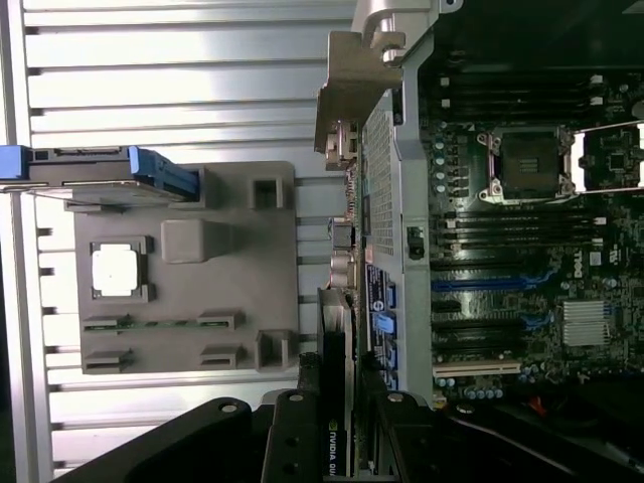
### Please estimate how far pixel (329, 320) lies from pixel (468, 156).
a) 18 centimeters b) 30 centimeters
b

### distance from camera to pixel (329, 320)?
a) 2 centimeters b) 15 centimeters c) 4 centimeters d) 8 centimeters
b

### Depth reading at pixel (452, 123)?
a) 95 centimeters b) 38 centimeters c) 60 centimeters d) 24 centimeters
b

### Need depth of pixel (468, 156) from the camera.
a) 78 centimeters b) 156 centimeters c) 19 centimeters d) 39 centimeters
d

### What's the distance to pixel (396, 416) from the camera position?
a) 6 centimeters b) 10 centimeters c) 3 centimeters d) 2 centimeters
b

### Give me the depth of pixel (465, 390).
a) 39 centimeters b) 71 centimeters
a

